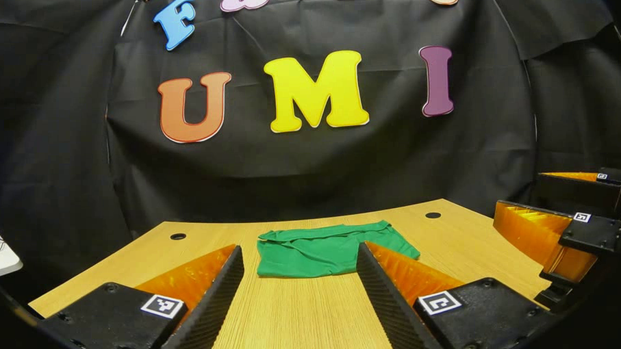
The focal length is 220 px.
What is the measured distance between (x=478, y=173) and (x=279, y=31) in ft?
3.307

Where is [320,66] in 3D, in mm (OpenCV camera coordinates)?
(40, -420, 668)

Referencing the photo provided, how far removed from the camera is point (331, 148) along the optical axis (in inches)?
28.80

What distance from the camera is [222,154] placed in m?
0.720

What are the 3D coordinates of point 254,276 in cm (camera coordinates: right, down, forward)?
(-11.4, 25.0, 41.1)

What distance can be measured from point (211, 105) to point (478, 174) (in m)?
1.087

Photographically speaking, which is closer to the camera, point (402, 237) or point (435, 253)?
point (435, 253)

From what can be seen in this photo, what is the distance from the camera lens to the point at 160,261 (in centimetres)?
43.7

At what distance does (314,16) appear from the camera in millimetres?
615

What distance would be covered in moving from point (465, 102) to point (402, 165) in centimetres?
40.8

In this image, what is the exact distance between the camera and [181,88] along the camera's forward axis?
669 millimetres

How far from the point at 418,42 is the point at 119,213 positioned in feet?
4.936

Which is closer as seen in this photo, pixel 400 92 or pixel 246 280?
pixel 246 280

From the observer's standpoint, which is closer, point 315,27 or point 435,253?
point 435,253

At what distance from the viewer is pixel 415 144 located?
0.746 m

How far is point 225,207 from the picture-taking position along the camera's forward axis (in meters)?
0.771

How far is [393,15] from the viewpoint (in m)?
0.595
